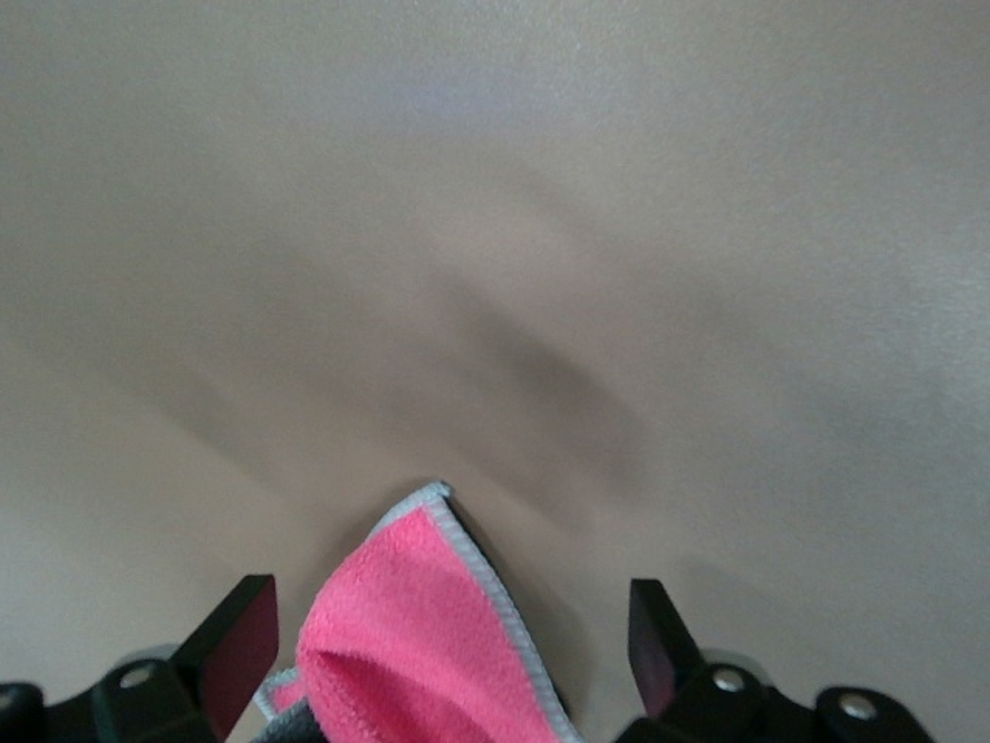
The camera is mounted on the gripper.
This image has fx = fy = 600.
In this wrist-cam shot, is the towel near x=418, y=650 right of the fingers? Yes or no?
no
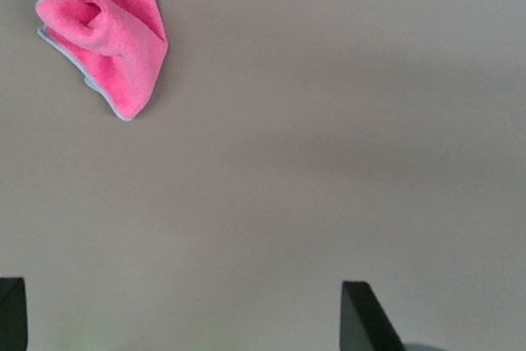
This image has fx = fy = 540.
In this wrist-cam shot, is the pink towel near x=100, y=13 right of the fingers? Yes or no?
no
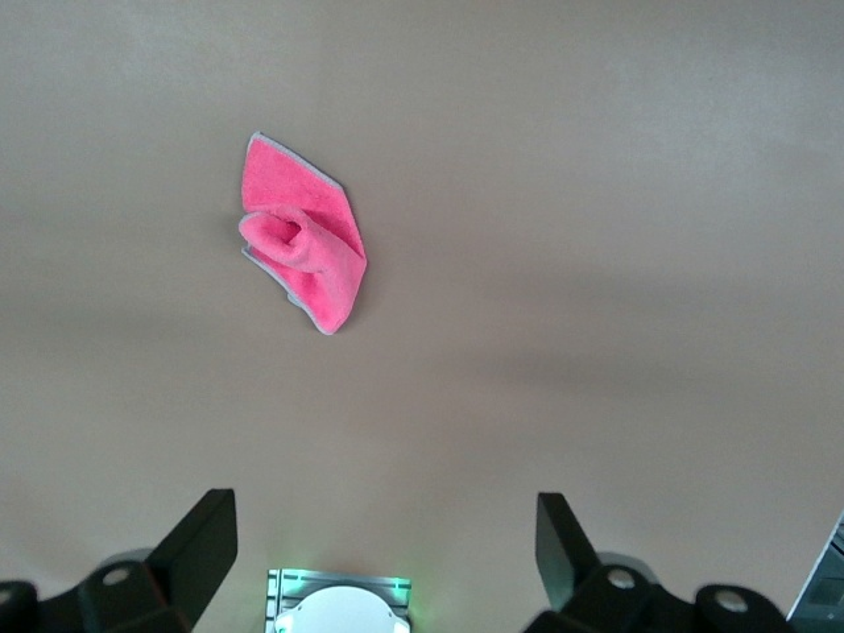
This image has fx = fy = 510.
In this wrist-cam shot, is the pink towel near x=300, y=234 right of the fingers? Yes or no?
no
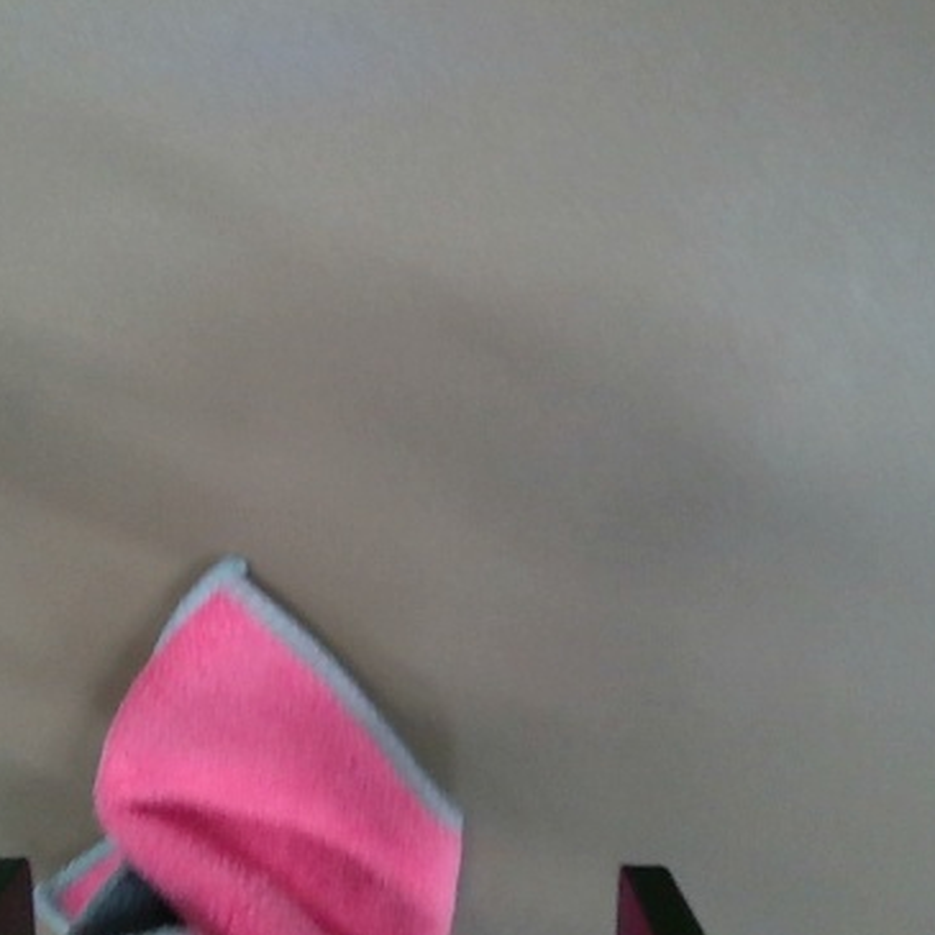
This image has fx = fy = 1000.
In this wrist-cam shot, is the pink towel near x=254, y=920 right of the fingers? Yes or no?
no
